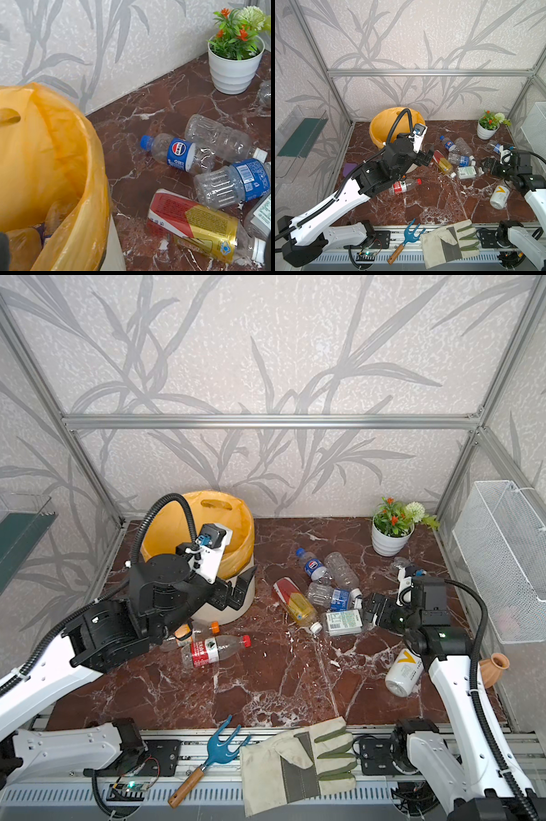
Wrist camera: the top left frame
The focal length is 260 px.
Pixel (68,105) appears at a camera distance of 27.9 cm.
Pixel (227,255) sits 41.0 cm from the camera.
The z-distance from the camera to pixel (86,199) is 21.4 cm.
